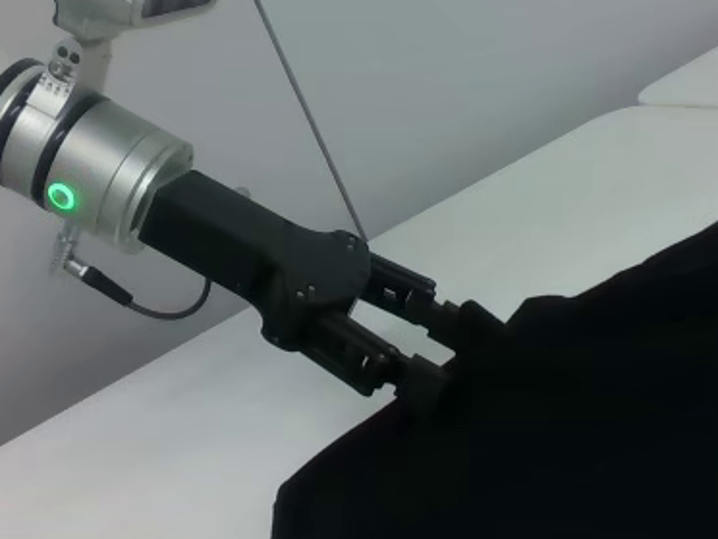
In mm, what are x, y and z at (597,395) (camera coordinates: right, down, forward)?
(89, 47, 443)

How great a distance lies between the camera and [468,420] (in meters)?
0.470

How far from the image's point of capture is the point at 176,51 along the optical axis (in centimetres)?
81.6

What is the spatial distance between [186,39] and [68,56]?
32.2 cm

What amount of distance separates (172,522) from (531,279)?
222 mm

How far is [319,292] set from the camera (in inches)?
19.21

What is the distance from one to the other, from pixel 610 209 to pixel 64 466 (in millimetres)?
335

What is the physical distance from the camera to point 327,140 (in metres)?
0.860

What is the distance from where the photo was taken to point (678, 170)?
26.50 inches

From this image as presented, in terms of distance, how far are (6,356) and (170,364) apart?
156mm

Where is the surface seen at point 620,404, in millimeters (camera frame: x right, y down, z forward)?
(95, 49, 430)

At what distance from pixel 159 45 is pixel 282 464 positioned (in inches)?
14.88

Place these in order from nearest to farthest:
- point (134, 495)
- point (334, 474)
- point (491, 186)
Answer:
point (334, 474)
point (134, 495)
point (491, 186)

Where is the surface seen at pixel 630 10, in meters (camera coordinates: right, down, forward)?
(0.211, -0.201, 0.903)

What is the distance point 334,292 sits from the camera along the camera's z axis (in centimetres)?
49.2

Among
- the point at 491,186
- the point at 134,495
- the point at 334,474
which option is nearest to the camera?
the point at 334,474

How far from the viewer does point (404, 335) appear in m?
0.627

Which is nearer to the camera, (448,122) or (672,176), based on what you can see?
(672,176)

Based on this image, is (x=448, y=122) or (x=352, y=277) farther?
(x=448, y=122)

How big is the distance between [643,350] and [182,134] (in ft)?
1.509

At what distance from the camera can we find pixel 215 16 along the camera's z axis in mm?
819

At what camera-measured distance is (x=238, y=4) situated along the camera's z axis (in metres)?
0.822

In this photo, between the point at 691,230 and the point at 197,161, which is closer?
the point at 691,230
